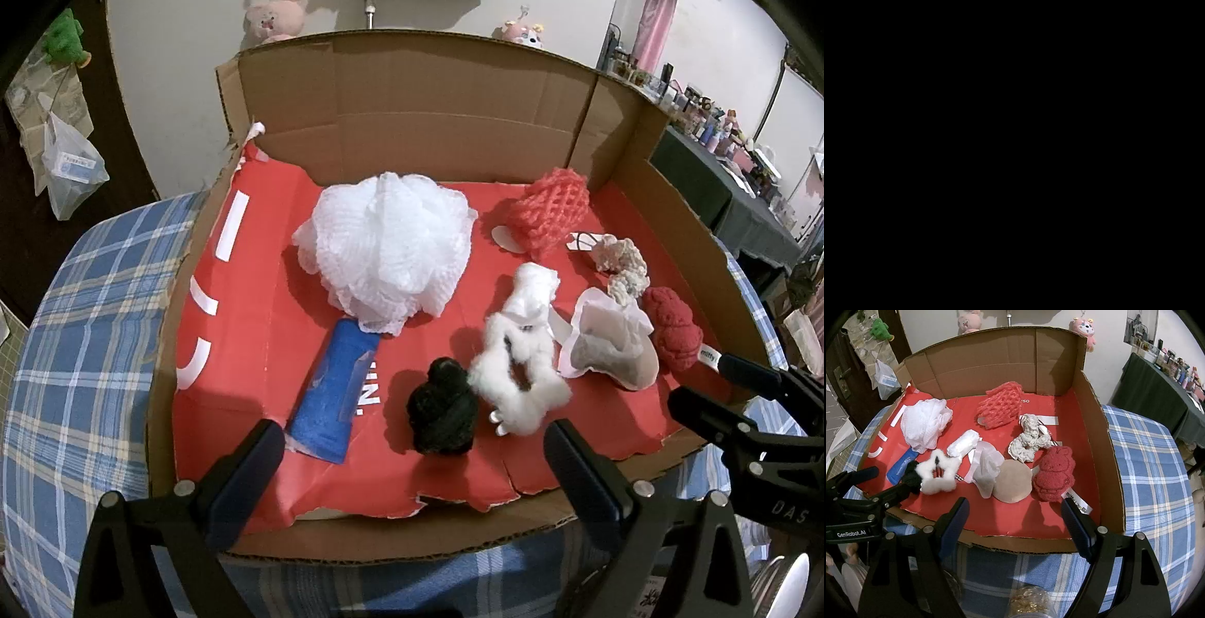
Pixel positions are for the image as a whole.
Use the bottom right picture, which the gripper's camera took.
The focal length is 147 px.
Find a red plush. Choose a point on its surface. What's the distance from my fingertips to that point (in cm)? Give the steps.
Where the fingertips would meet: pixel (1015, 501), depth ≈ 12.9 cm
Red plush: pixel (1054, 473), depth ≈ 14.6 cm
Forward = object depth - fingertip depth = 14.6 - 12.9 = 1.7 cm
Right of the fingertips ≈ 4.0 cm
Down from the fingertips ≈ -2.4 cm
Total distance = √(forward² + right² + down²) = √(1.7² + 4.0² + (-2.4)²) = 5.0 cm
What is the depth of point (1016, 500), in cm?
15.8
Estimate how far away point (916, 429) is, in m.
0.175
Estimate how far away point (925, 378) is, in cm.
24.1
